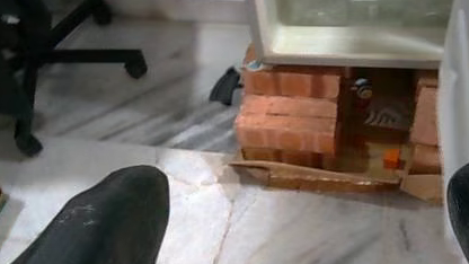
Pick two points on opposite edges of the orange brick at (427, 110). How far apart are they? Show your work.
Actual size ≈ 10.5 cm
Edges: (423, 143), (430, 87)
Apparent size = √((430 − 423)² + (143 − 87)²) = 56 px
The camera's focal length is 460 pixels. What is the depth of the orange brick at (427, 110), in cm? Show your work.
Distance = focal length × actual size ÷ apparent size = 460 × 10.5 ÷ 56 = 86.2 cm
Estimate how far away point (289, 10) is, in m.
0.901
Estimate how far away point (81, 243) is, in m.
0.066
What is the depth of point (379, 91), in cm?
109.6
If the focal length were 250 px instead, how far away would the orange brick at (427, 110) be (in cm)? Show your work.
Distance = focal length × actual size ÷ apparent size = 250 × 10.5 ÷ 56 = 46.9 cm
